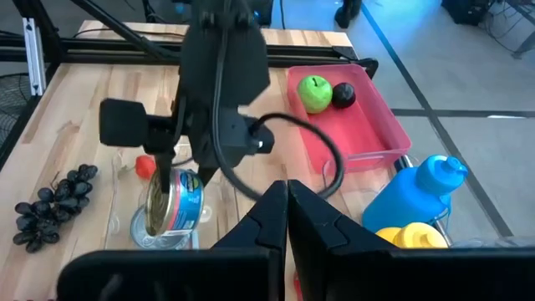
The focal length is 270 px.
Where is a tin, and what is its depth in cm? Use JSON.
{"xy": [173, 209], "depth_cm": 29.9}
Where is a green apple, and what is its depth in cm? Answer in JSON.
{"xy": [314, 89], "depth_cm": 57.2}
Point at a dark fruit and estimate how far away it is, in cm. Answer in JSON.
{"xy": [343, 100], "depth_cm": 61.3}
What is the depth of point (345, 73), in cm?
65.7
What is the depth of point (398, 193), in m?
0.372
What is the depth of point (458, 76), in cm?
237.3
